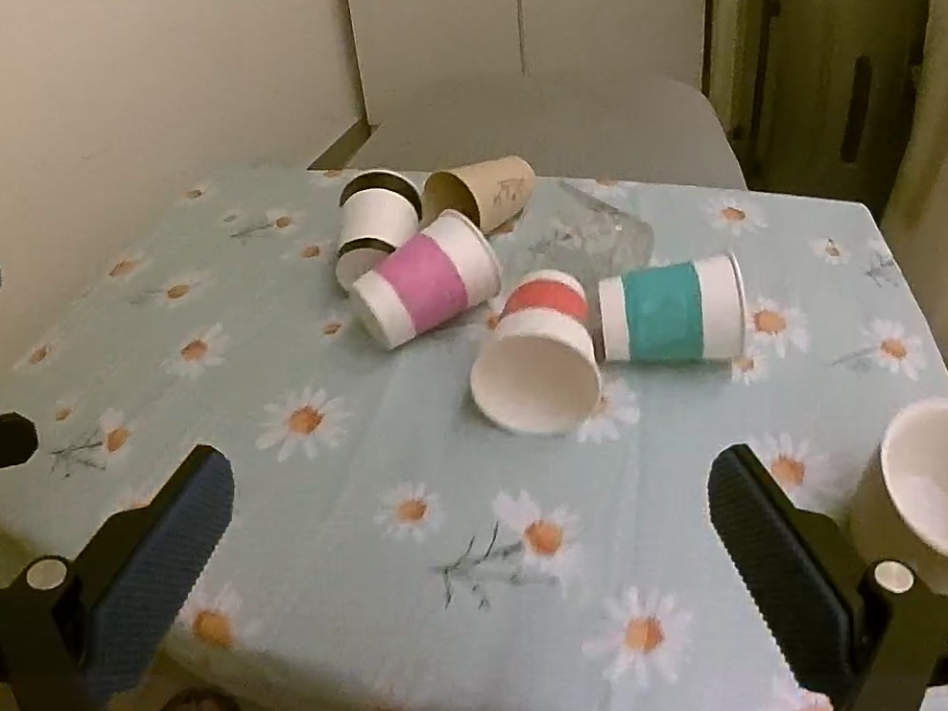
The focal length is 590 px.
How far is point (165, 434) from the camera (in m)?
0.369
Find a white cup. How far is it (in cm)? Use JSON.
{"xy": [943, 495], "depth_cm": 24.4}
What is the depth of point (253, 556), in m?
0.292
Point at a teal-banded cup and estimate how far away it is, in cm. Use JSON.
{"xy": [676, 314], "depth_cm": 34.4}
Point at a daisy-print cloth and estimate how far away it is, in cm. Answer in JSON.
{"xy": [426, 582], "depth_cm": 27.6}
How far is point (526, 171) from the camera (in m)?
0.527
